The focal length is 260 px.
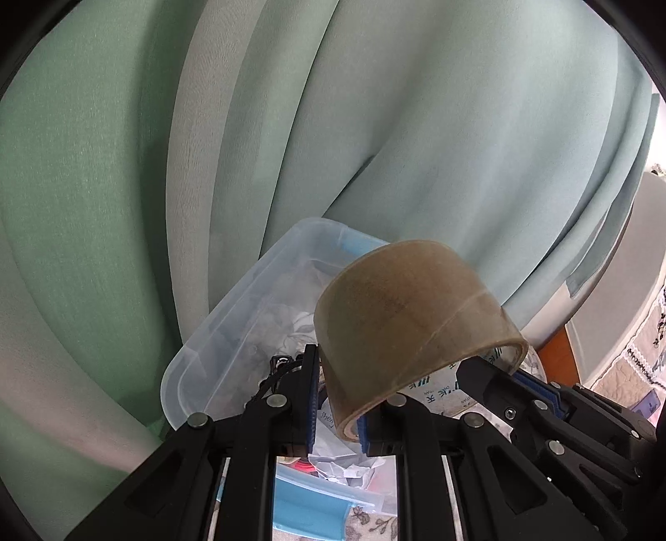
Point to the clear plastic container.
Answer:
[233,308]

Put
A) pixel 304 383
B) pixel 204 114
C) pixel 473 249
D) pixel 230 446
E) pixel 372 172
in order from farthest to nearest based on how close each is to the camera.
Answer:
pixel 473 249
pixel 372 172
pixel 204 114
pixel 304 383
pixel 230 446

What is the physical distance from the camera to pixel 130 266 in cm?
21.0

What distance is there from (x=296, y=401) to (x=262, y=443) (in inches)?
0.90

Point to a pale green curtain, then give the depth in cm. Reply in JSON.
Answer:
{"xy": [375, 125], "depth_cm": 29.0}

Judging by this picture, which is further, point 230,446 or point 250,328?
point 250,328

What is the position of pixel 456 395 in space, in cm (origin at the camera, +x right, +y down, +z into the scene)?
(7.3, 6.4, 12.9)

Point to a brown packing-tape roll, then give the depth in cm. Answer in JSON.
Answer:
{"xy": [408, 316], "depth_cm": 7.6}

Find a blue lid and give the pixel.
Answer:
[308,506]

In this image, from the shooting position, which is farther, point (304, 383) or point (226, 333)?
point (226, 333)

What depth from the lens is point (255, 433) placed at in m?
0.06

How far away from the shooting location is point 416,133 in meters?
0.27

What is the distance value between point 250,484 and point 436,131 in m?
0.36

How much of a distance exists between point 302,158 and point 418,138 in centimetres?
15.2

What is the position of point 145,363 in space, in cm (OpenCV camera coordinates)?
(-27.5, 11.4, 29.2)

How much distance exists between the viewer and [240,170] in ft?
0.75

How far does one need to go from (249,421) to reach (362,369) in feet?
0.13

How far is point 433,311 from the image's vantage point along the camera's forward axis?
75mm

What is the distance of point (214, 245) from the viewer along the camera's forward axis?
0.27 meters

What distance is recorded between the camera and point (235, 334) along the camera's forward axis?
21.3 cm

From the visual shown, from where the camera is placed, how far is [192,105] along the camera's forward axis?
0.12 m
